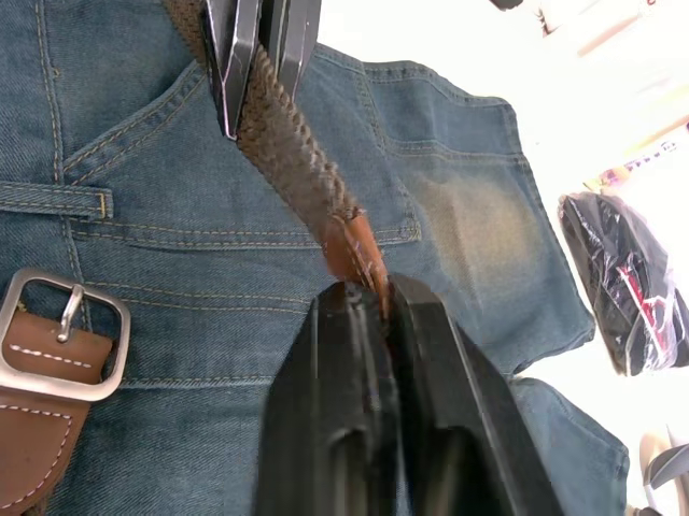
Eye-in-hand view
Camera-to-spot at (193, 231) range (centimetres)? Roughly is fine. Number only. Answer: 21
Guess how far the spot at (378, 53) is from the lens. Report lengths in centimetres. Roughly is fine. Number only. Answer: 40
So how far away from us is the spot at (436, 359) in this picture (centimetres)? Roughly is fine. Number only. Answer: 6
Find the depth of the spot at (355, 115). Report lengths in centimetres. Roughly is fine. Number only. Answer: 33
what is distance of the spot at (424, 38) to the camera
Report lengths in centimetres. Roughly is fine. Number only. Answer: 47
